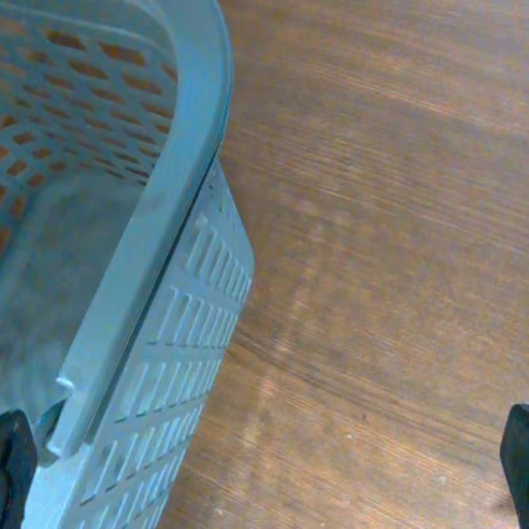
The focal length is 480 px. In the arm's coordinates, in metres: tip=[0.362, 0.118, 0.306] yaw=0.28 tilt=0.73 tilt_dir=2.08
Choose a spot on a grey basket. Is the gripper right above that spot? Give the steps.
Grey basket: at (27, 257)
Going straight down, the gripper lands at: (343, 398)
Offset right in the picture ≈ -0.285 m
Offset up in the picture ≈ 0.120 m
Picture right, in the arm's axes = (cos(yaw), sin(yaw)) = (cos(0.28), sin(0.28)) = (0.961, 0.276)
Picture up, in the arm's axes = (-sin(yaw), cos(yaw)) = (-0.276, 0.961)
Move = offset right × picture right + offset up × picture up = -0.285 × (0.961, 0.276) + 0.120 × (-0.276, 0.961) = (-0.307, 0.037) m
New position = tip + move = (0.362, 0.118) + (-0.307, 0.037) = (0.055, 0.155) m
Distance to move = √((-0.307)² + 0.037²) = 0.309 m
Lined up (within 0.02 m)? 0.309 ≥ 0.02, so no
